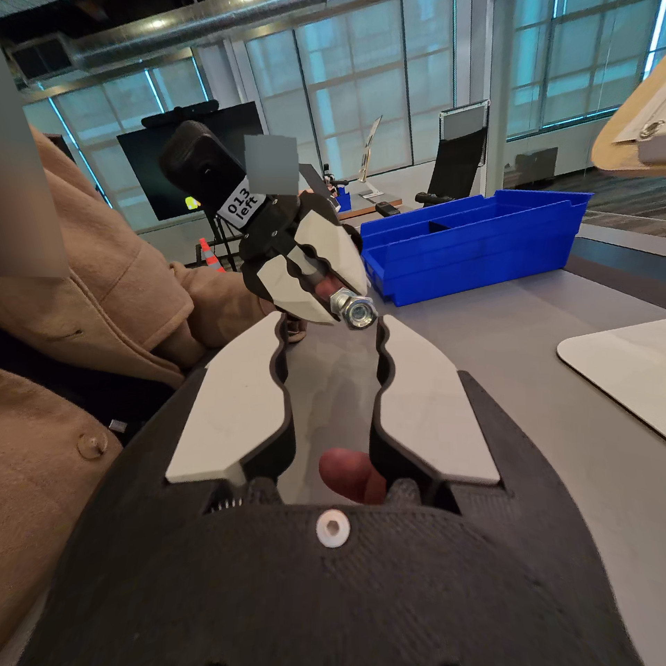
In the comparison between the surface at (106, 243) and the surface at (263, 101), the closer to the camera is the surface at (106, 243).
Between the surface at (437, 492) and the surface at (176, 6), the greater distance from the camera belongs to the surface at (176, 6).
Looking through the camera, the surface at (533, 111) is about 427 centimetres away.
Between the surface at (176, 169) and the surface at (197, 396), the distance is 18 centimetres.
Seen from the camera, the surface at (176, 169) lies at a depth of 19 centimetres.
A straight line from the surface at (176, 6) to the surface at (533, 111) would be 505 centimetres long.
